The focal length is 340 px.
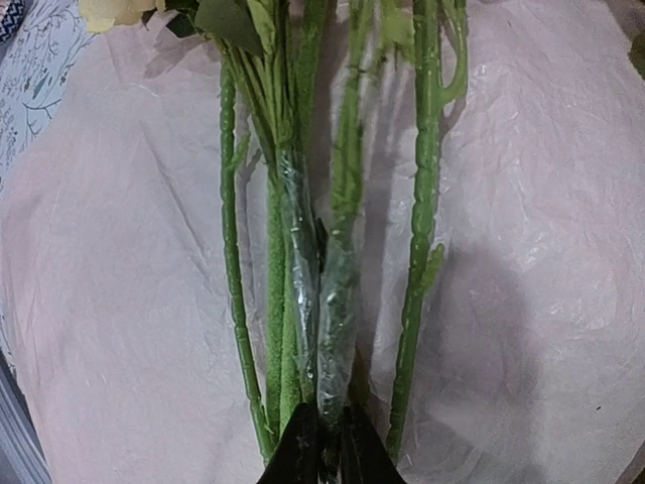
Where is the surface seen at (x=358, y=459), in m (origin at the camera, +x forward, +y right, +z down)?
(0.063, 0.007, 0.047)

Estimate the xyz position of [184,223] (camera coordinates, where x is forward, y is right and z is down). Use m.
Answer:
(0.126, -0.054, -0.007)

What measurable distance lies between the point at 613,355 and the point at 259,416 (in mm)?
117

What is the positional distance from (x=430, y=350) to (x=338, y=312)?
1.26 inches

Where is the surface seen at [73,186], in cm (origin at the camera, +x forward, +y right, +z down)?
(16.5, -15.0, -3.2)

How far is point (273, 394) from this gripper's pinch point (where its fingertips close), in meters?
0.021

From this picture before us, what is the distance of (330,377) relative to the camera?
0.084 m

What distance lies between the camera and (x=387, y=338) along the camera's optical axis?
98mm

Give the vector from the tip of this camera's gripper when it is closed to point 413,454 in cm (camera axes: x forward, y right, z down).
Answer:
(0.1, 2.8, 1.7)

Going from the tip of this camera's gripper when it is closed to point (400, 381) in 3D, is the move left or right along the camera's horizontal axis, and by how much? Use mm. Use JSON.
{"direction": "right", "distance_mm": 21}

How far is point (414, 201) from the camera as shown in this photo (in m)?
0.098

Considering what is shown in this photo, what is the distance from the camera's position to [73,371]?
0.515 ft

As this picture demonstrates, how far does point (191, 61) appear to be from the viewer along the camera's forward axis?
0.134 metres

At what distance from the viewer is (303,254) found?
91 mm

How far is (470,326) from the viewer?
91mm

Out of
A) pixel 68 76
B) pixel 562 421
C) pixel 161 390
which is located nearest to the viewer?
pixel 562 421

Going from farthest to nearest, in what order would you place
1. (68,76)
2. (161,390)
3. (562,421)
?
(68,76) → (161,390) → (562,421)

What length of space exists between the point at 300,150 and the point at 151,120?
94 mm

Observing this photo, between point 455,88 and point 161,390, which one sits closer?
point 455,88

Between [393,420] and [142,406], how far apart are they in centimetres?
11.7

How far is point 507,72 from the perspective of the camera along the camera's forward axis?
0.295ft

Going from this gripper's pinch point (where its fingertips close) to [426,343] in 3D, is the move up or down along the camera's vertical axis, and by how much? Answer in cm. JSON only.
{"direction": "up", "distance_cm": 2.2}

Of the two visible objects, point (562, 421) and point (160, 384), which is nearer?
point (562, 421)

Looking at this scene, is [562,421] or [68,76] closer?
[562,421]

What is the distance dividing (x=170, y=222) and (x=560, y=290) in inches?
5.52

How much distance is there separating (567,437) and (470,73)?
121 millimetres

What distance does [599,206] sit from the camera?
0.259 ft
